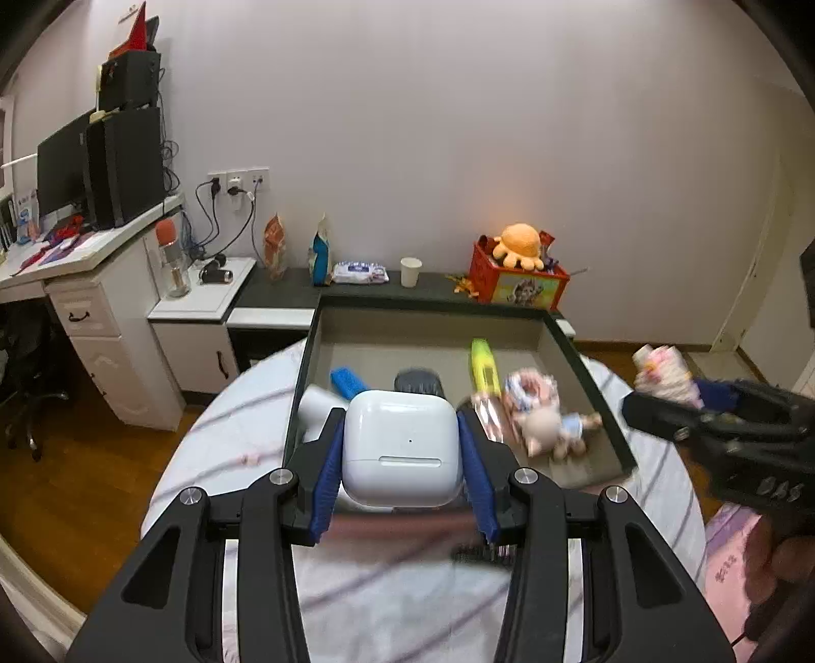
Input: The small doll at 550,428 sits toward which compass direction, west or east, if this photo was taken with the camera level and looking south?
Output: west
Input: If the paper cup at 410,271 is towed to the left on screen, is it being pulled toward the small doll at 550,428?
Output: no
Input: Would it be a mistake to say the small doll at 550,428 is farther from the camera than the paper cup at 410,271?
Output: yes
